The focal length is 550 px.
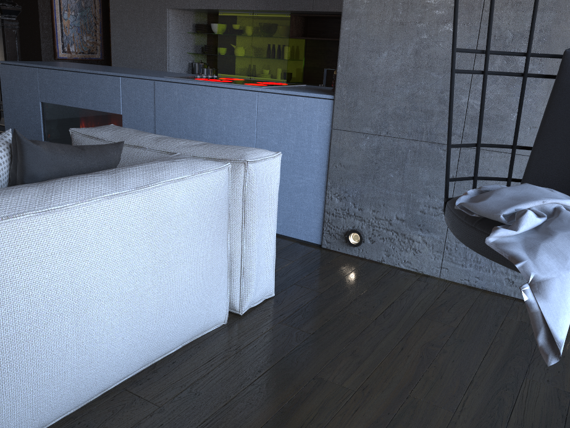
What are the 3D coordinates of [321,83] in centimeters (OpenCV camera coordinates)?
(41, -147, 619)

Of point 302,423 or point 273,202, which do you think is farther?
point 273,202

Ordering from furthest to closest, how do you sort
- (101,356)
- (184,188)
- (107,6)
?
1. (107,6)
2. (184,188)
3. (101,356)

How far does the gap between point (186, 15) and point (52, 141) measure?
9.74ft

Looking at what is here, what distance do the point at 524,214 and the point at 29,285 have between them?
3.79 ft

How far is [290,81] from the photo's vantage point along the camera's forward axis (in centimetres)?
607

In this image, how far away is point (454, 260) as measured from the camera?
270 cm

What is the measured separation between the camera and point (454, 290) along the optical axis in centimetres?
264

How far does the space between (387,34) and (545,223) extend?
173cm

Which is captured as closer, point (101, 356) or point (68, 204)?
point (68, 204)

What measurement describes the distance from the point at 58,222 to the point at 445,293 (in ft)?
6.02

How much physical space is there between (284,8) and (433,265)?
361 cm

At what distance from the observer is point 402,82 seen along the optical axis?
2.65 m

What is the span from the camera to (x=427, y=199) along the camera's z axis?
2709 mm

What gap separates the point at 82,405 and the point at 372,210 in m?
1.75

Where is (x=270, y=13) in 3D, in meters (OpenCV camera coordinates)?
(-0.15, -2.15, 5.93)

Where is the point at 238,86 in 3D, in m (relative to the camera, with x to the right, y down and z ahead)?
(-0.27, -0.74, 3.17)

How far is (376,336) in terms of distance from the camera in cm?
216

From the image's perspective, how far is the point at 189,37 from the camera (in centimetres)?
661

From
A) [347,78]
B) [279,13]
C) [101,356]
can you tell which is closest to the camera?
[101,356]

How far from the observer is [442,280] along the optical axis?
109 inches

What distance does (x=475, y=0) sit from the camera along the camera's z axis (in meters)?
2.41

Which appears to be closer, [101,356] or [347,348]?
[101,356]
